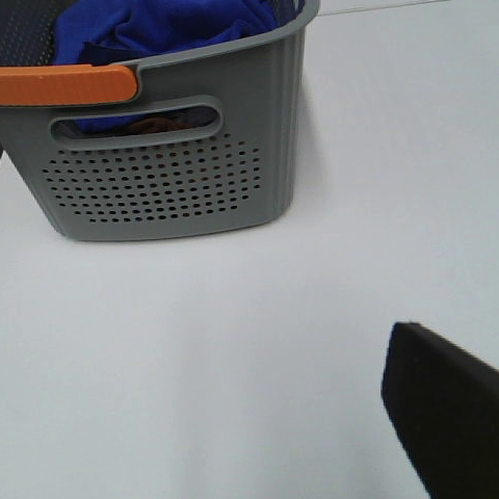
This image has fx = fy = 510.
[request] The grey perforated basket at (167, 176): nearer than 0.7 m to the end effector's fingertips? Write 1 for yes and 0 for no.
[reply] 1
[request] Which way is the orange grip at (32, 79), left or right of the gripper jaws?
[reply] To grasp the orange grip at (32, 79), the jaws have to slide left.
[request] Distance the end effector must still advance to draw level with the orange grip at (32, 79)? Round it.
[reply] The fingertips would draw level with the orange grip at (32, 79) after a forward move of 0.23 m.
